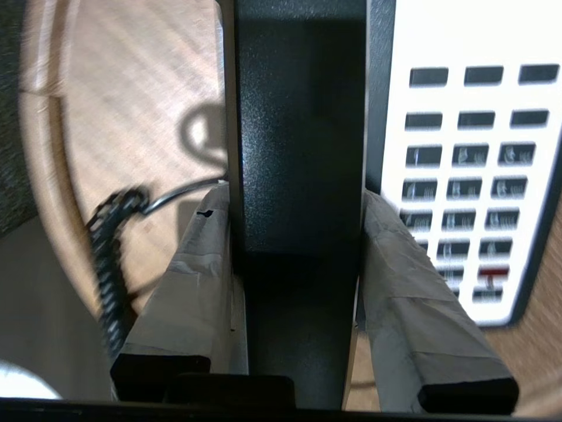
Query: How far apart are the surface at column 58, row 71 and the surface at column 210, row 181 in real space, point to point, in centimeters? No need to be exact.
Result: They're about 10 centimeters apart.
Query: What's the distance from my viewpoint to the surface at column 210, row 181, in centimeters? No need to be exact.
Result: Roughly 21 centimeters.
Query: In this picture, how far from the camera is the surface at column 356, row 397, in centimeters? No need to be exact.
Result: It's about 24 centimeters away.
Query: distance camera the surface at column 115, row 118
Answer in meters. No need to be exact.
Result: 0.20 meters from the camera.
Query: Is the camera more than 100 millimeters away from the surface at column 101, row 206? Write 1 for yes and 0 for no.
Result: 1
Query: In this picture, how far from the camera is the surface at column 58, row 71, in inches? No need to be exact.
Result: Depth: 8 inches.
